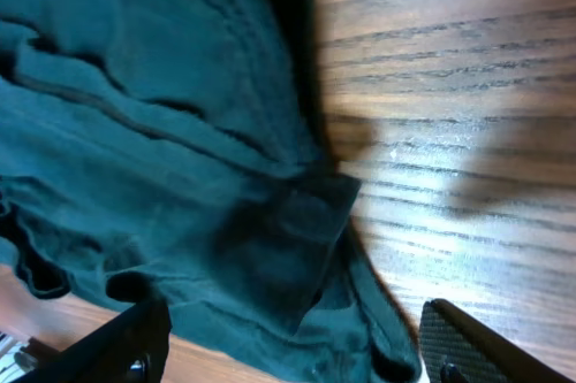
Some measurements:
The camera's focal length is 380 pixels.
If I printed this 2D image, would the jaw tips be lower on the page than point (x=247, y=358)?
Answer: No
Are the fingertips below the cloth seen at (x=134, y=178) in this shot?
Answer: Yes
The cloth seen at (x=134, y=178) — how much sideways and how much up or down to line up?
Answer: Left: 5.6 cm and up: 1.7 cm
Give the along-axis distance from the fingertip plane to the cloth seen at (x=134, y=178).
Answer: 4.7 cm
